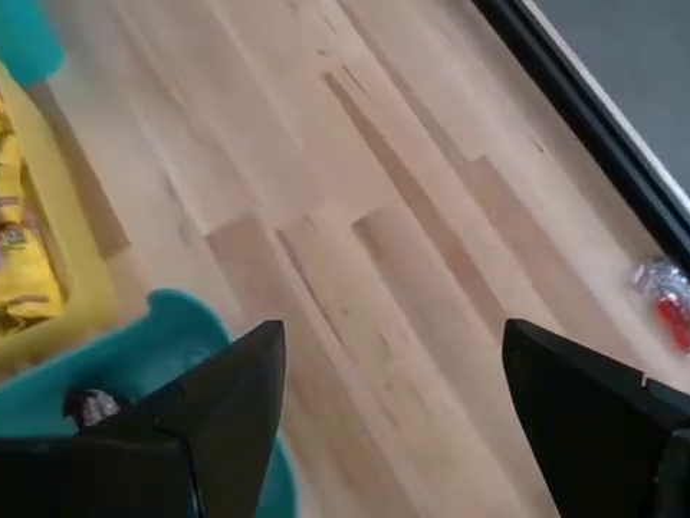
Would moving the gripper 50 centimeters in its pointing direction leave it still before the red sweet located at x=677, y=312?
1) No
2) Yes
1

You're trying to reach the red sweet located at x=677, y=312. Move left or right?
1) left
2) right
2

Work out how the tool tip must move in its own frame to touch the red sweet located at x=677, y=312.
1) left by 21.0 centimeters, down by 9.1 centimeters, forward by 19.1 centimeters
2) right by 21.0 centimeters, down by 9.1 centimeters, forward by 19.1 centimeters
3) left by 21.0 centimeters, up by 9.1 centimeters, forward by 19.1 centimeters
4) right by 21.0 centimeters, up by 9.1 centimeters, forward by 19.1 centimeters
2

